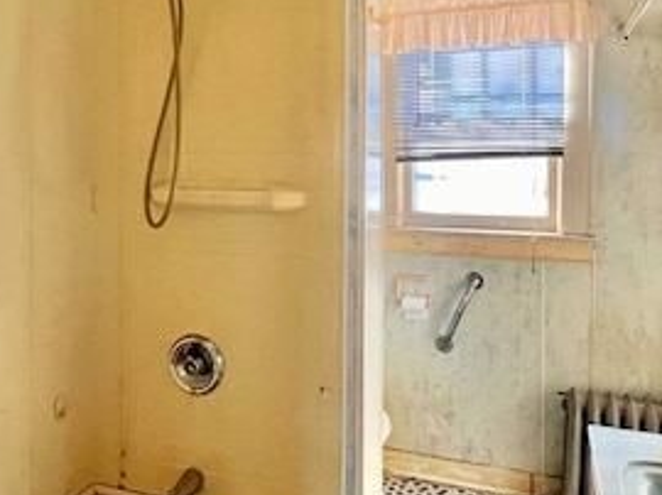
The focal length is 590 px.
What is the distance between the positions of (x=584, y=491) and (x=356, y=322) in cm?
144

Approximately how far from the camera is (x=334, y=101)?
1496 millimetres

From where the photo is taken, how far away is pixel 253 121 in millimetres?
1587

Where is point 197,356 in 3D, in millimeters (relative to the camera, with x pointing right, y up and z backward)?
(-390, -296, -1742)

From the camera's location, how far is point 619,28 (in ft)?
7.40

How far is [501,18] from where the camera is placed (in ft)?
7.74

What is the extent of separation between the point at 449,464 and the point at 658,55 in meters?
1.91

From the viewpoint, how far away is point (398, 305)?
2.67 m

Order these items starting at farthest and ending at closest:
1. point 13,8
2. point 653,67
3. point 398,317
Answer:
point 398,317 > point 653,67 > point 13,8

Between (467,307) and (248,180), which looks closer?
(248,180)

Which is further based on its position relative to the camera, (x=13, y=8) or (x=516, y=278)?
(x=516, y=278)

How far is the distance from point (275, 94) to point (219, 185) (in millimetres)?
306

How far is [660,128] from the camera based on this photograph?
228cm

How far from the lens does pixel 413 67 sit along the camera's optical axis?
257cm

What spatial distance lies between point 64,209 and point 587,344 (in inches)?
80.0

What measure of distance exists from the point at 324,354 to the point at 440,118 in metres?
1.38

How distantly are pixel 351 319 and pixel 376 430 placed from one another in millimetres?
364

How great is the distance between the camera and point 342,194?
1.53 m

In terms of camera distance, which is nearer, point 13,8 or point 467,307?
point 13,8

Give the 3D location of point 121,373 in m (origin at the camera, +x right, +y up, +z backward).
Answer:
(-0.64, -0.37, -1.84)

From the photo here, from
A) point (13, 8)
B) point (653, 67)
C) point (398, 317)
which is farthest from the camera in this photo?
point (398, 317)

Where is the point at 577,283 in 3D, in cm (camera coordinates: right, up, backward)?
(100, -12, -245)

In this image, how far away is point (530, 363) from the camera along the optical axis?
8.36ft
